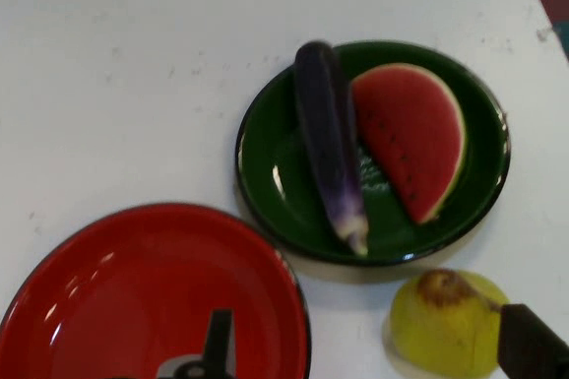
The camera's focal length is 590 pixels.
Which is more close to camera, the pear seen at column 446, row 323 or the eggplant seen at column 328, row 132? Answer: the pear
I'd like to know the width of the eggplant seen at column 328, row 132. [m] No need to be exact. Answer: 0.04m
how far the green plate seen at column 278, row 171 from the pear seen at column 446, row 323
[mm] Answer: 216mm
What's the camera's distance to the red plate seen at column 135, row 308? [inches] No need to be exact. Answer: 19in
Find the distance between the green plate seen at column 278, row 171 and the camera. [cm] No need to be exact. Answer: 53cm
